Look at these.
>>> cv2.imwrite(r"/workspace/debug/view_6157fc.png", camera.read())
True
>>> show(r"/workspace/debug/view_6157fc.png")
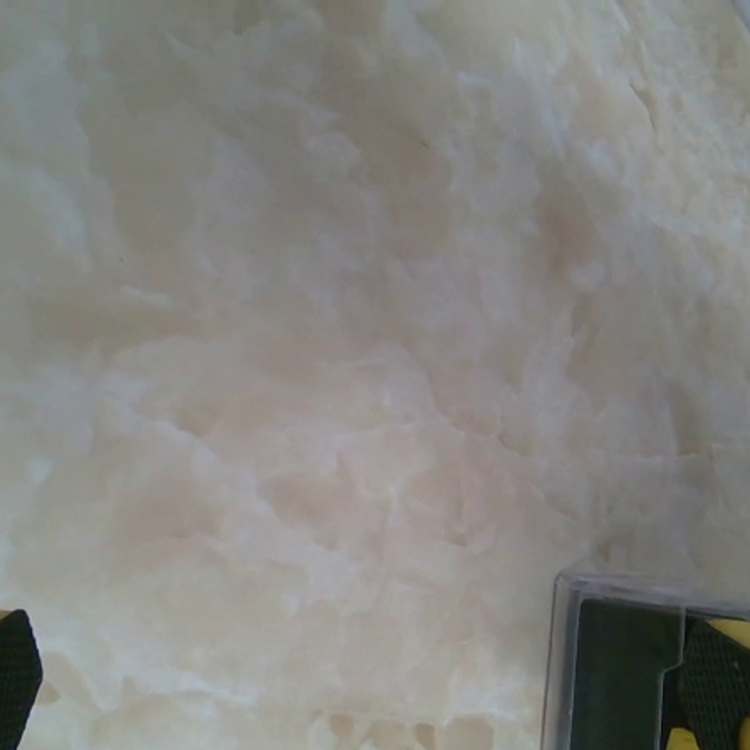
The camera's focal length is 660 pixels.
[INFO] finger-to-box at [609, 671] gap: 8.6 in
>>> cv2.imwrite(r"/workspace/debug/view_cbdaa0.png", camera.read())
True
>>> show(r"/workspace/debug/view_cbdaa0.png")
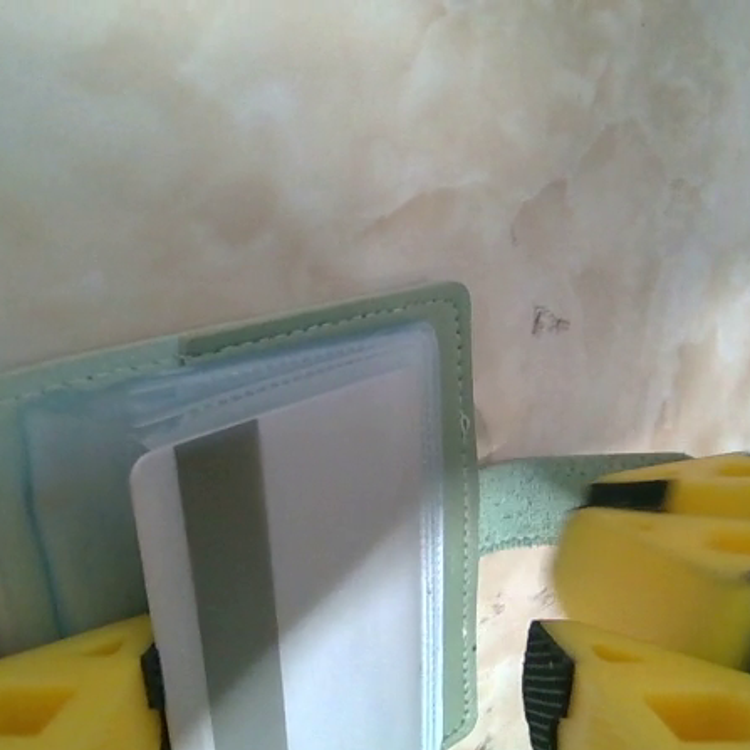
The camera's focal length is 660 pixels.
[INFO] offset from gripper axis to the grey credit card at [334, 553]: left: 0.2 in, up: 0.3 in
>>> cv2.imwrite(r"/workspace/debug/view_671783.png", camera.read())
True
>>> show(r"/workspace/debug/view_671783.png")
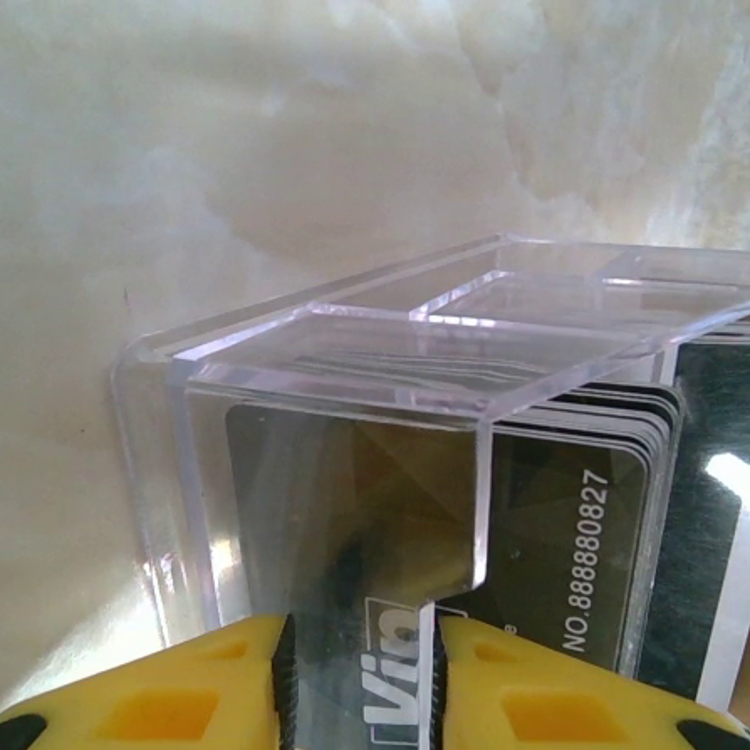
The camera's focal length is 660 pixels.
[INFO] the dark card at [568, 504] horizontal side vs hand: right
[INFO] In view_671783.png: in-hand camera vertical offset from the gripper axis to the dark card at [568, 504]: up: 1.0 in
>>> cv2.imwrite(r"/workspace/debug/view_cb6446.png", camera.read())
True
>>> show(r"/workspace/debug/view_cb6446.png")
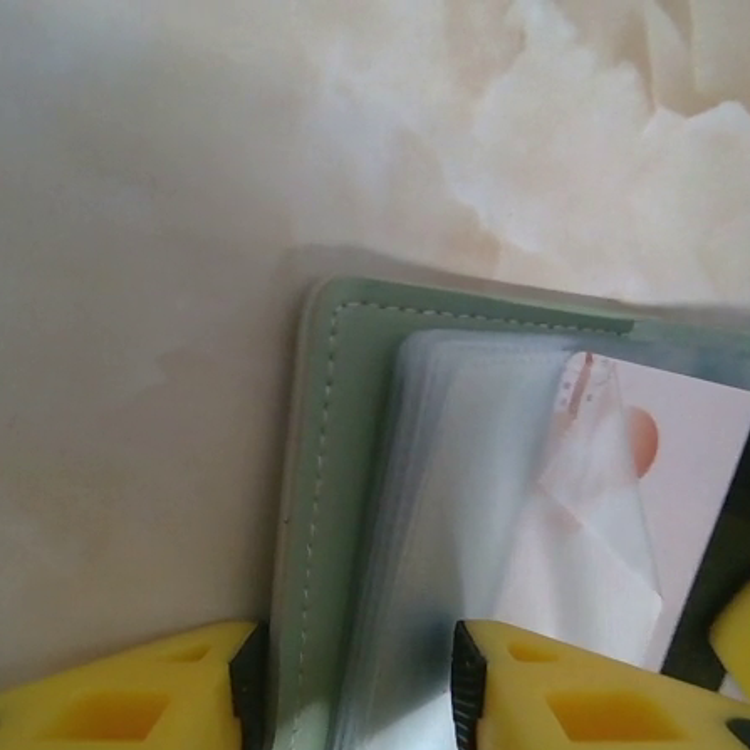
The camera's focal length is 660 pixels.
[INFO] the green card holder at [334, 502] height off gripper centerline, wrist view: up: 0.9 in
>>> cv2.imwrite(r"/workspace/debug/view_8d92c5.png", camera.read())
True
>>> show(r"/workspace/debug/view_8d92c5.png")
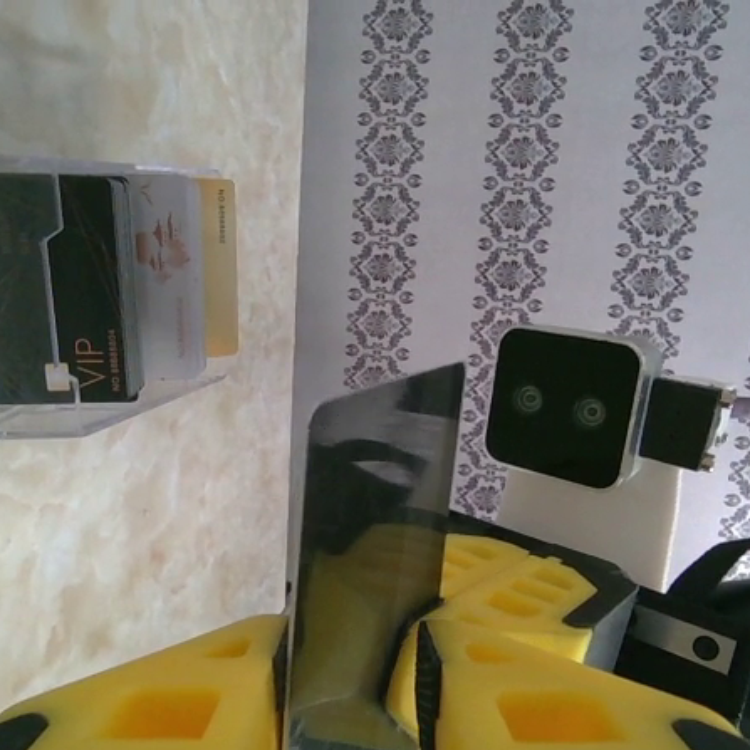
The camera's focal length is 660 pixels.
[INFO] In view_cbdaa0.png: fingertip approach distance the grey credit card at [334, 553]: 0.5 in
